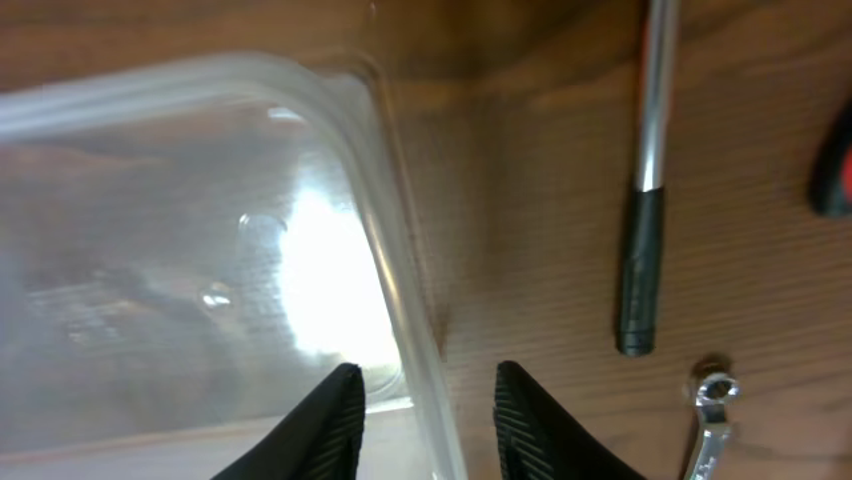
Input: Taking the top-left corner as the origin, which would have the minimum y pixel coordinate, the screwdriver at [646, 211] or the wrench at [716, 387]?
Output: the screwdriver
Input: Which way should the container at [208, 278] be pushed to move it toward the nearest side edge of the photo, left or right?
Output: left
